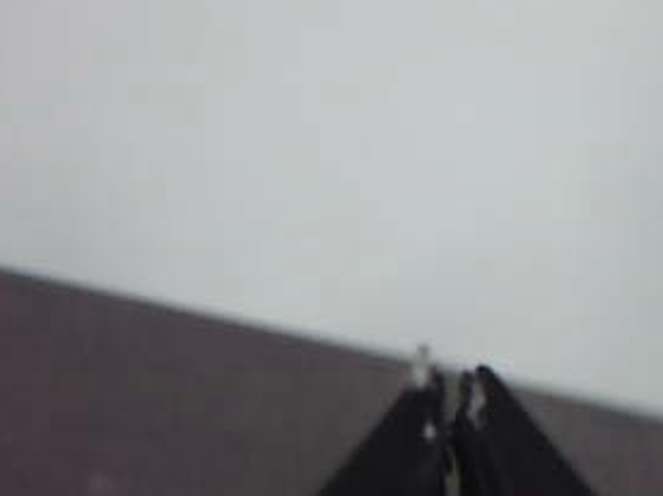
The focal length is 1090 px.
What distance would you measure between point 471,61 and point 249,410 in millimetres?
273

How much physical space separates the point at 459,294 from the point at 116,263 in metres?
0.248

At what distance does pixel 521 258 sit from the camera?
2.679 ft

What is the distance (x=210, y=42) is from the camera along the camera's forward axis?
710mm

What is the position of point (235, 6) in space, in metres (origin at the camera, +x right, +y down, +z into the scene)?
(-0.062, -0.155, 0.700)

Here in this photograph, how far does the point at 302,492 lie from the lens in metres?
0.666

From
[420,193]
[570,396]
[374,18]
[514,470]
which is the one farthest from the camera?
[570,396]

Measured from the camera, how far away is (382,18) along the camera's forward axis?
0.714 meters

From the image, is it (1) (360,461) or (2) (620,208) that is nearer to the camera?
(1) (360,461)

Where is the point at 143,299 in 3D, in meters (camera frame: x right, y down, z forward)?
(-0.130, 0.035, 0.793)

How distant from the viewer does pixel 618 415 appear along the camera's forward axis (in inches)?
34.62

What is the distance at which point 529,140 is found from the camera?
769 millimetres

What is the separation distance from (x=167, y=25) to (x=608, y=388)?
458mm

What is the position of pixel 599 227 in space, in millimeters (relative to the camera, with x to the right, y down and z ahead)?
(201, -15, 811)

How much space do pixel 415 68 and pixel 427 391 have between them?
0.637 meters

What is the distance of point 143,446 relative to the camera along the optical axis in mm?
653

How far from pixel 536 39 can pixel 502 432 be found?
2.171ft

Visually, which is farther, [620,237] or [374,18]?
[620,237]

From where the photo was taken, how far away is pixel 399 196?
77.9 centimetres

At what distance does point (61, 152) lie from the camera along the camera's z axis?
2.413 ft

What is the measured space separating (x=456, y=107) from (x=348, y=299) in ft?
0.551

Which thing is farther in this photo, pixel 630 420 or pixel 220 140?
pixel 630 420

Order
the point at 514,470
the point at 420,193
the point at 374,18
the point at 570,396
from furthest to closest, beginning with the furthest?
the point at 570,396 > the point at 420,193 > the point at 374,18 > the point at 514,470
